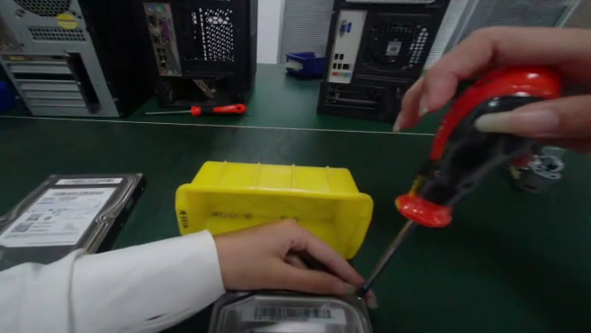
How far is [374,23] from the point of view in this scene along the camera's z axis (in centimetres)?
40.5

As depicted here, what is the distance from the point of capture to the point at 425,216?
15.2cm

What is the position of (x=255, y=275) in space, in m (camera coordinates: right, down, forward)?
(-0.027, 0.090, 0.193)

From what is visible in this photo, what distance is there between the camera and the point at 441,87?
0.11 meters

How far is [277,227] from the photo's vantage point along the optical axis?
0.22m

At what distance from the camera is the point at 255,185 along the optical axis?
8.58 inches

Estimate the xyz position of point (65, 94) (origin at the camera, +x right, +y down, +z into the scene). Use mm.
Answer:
(-412, -166, 432)

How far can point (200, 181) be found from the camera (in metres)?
0.22

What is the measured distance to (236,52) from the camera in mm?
449

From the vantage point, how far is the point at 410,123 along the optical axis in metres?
0.14

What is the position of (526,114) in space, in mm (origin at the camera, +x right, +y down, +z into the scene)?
(76, -24, 96)

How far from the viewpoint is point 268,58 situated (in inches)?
107.22
